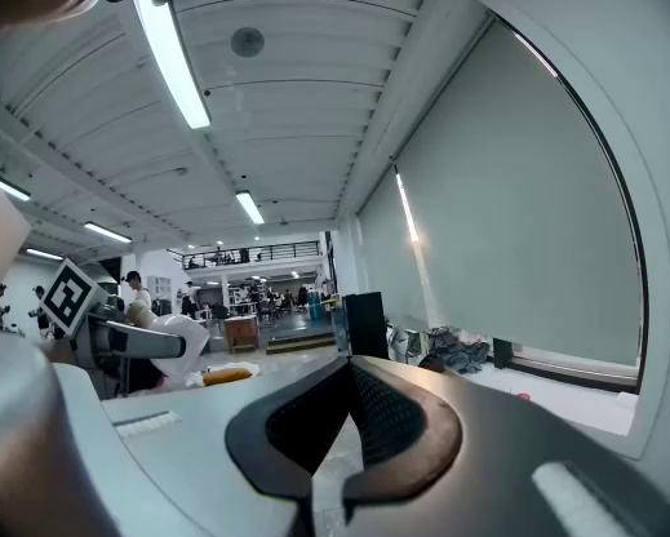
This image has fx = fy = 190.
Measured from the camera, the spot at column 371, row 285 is 360 centimetres away.
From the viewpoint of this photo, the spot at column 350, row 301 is 203 centimetres away.
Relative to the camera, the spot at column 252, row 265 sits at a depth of 518 centimetres.
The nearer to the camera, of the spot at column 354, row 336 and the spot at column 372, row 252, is the spot at column 354, row 336.
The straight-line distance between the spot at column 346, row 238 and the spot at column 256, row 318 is 277 centimetres.
